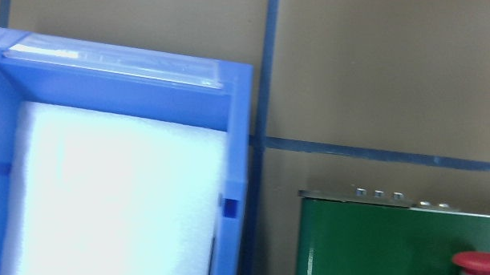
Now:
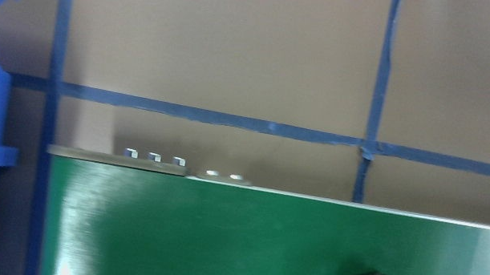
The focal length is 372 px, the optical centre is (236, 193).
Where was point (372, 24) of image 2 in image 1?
out of view
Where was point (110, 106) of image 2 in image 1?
[305, 153]
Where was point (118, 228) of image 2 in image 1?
[361, 252]
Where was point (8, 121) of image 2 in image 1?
hidden
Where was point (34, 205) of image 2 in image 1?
[247, 237]
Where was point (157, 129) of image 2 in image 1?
[343, 168]
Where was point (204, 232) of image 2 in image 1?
[426, 250]
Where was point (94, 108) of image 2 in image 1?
[292, 155]
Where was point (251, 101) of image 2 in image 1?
[418, 140]
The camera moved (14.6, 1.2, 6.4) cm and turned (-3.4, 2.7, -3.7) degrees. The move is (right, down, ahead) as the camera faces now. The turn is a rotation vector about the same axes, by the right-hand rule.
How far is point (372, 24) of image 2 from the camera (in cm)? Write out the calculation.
In image 1: out of view, so can't triangulate
Depth ≈ 29.0 cm
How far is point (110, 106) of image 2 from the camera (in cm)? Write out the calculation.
In image 1: (305, 153)
Lens distortion: small
Corrected for the turn = (305, 153) rotated by (3.4, -2.7, 3.7) degrees = (291, 135)
Shift in x = 291 - 110 = 181 px
Pixels from centre = 291 - 236 = 55 px
Depth = (focal length · move right - pixels from centre · move ahead) / shift = (372 · 14.6 - 55 · 6.4) / 181 = (5431.2 - 352) / 181 = 5079.2 / 181 = 28.1 cm
